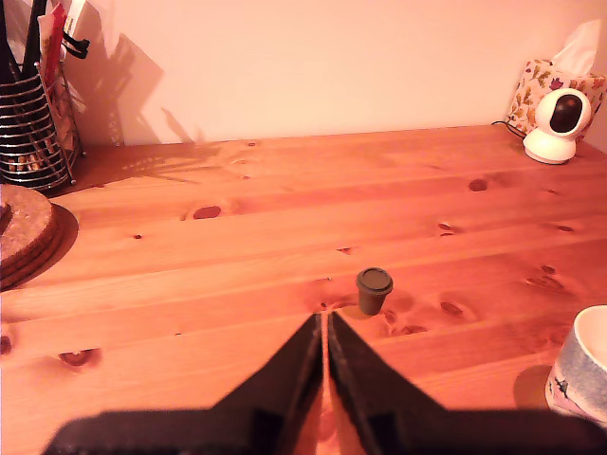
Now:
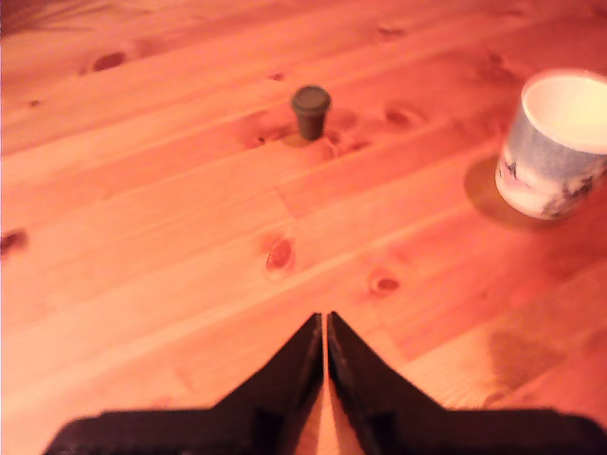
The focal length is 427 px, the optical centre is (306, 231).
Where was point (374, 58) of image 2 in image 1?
[433, 248]
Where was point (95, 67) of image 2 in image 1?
[194, 215]
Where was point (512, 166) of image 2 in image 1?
[562, 383]
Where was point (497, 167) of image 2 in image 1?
[547, 378]
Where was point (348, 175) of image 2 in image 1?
[400, 356]
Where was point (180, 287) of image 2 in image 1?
hidden
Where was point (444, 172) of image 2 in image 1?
[494, 372]
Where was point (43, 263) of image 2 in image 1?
[108, 386]
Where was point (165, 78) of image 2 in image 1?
[250, 234]
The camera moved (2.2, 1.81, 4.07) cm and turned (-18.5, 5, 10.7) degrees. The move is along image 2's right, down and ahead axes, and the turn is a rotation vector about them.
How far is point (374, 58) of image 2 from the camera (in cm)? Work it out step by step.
Match in image 1: (433, 248)
Lens distortion: small
With the camera's turn undone = (433, 248) rotated by (18.5, -5, -10.7) degrees = (386, 87)
Shift in y = 87 - 58 = 29 px
Pixels from centre = 87 - 231 = -144 px
Depth = (focal length · move down - pixels from centre · move ahead) / shift = (427 · 1.81 - (-144) · 4.07) / 29 = (772.87 - (-586.08)) / 29 = 1358.95 / 29 = 46.9 cm
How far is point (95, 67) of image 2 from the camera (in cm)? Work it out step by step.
Match in image 1: (194, 215)
Lens distortion: small
With the camera's turn undone = (194, 215) rotated by (18.5, -5, -10.7) degrees = (130, 96)
Shift in x = 130 - 95 = 35 px
Pixels from centre = 130 - 306 = -176 px
Depth = (focal length · move right - pixels from centre · move ahead) / shift = (427 · 2.2 - (-176) · 4.07) / 35 = (939.4 - (-716.32)) / 35 = 1655.72 / 35 = 47.3 cm
